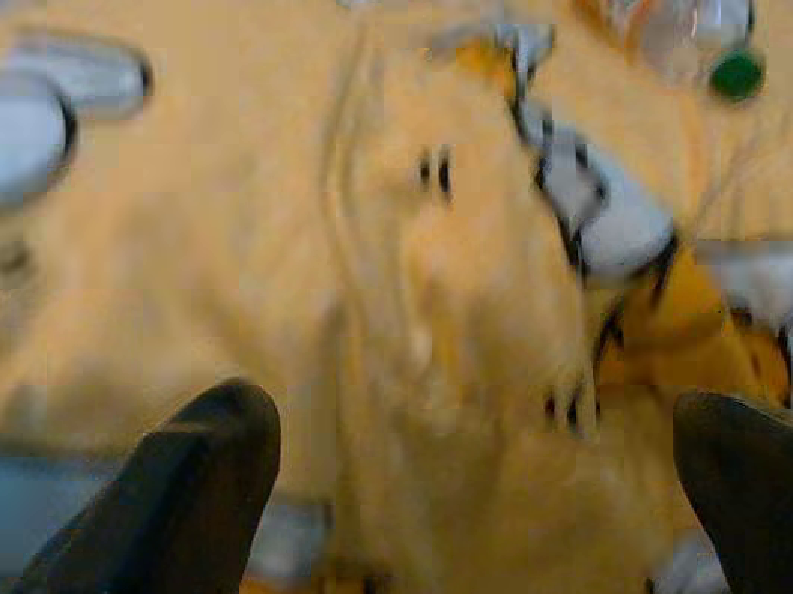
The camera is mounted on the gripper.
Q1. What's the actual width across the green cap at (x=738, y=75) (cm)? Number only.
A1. 3.2

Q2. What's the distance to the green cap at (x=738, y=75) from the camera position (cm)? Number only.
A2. 38.6

